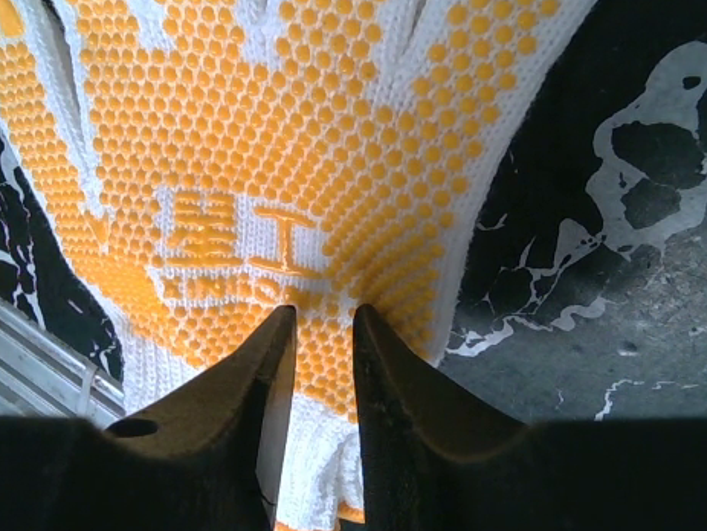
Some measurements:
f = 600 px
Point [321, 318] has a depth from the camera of 14.8 cm.
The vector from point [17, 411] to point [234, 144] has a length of 23.2 cm.
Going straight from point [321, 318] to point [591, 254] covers 6.3 cm.
